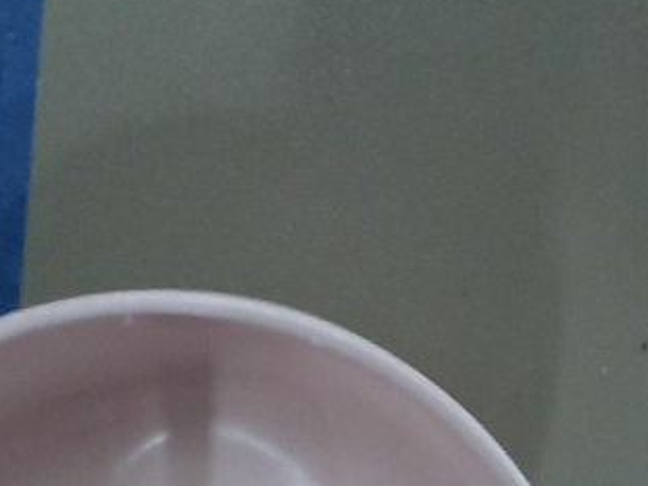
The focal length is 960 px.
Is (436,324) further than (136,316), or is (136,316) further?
(436,324)

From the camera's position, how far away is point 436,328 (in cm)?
18.7

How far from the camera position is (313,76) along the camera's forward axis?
0.590ft

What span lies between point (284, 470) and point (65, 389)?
4.5 centimetres

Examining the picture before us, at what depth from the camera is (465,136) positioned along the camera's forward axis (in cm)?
18.1

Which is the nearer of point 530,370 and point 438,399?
point 438,399

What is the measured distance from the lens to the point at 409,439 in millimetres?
164

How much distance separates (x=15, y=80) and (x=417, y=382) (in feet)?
0.310

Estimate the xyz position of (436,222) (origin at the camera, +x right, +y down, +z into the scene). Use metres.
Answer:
(0.022, -0.004, 0.184)

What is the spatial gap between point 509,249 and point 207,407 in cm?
6.5

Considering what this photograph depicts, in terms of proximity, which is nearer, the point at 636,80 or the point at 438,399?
the point at 438,399

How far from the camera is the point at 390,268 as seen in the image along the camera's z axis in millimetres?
185

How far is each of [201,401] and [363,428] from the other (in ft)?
0.107

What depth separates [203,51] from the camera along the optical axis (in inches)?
7.06

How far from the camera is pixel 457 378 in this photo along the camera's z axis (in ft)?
0.618

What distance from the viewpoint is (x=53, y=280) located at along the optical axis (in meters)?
0.186

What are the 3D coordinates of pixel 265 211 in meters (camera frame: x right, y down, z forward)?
(-0.011, -0.006, 0.184)

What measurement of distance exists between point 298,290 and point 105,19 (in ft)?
0.205

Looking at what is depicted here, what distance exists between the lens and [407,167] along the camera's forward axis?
0.597 feet

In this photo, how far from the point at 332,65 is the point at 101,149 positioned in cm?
4.6

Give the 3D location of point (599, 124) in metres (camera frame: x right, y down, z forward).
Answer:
(0.052, -0.022, 0.180)
